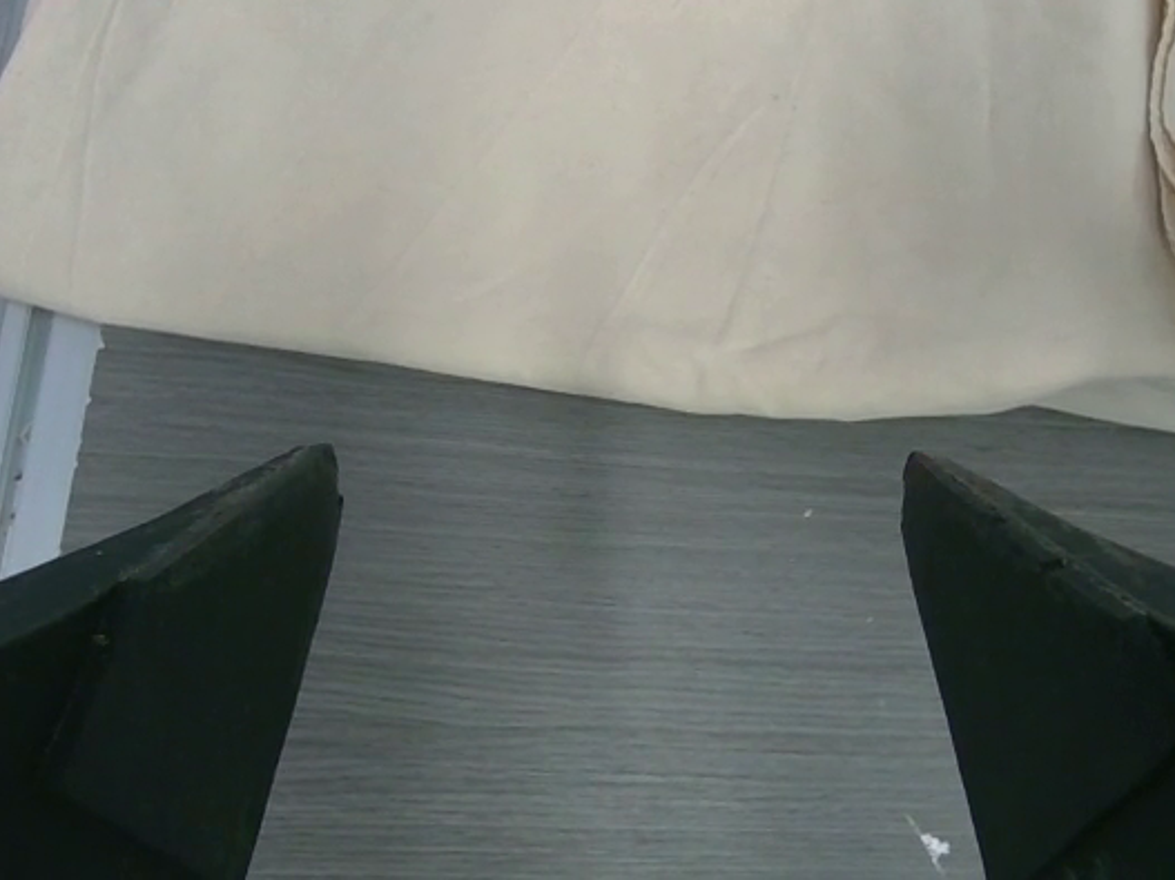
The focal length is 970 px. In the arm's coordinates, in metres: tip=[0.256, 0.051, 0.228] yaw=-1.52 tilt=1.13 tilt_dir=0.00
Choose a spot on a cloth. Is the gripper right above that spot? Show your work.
Cloth: at (663, 110)
Going straight down, the gripper lands at: (564, 548)
Offset right in the image ≈ 0.036 m
Offset up in the image ≈ 0.171 m
Image right, in the arm's axes = (cos(yaw), sin(yaw)) = (cos(-1.52), sin(-1.52)) = (0.051, -0.999)
Image up, in the arm's axes = (-sin(yaw), cos(yaw)) = (0.999, 0.051)
Move = offset right · image right + offset up · image up = 0.036 · (0.051, -0.999) + 0.171 · (0.999, 0.051) = (0.173, -0.027) m
Target = tip + move = (0.256, 0.051) + (0.173, -0.027) = (0.429, 0.024) m
Distance to move = √(0.173² + (-0.027)²) = 0.175 m
Lined up (within 0.02 m)? 0.175 ≥ 0.02, so no
